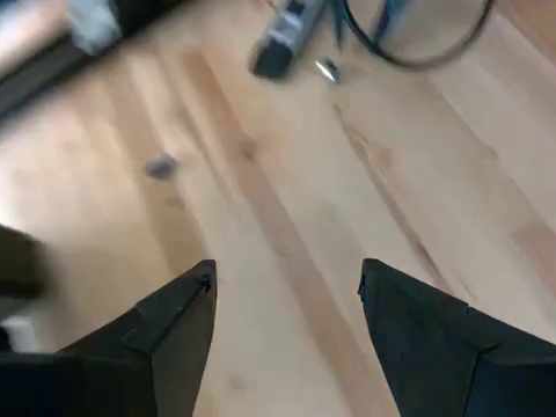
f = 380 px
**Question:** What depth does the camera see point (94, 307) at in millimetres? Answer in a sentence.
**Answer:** The z-distance from the camera to point (94, 307) is 377 mm.

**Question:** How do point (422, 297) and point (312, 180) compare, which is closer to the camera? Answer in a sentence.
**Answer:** Of point (422, 297) and point (312, 180), the camera is closer to point (422, 297).

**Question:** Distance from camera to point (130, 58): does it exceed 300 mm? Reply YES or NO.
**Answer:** YES

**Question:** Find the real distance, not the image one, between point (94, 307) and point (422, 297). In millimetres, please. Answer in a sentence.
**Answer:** Point (94, 307) and point (422, 297) sit about 378 mm from each other.

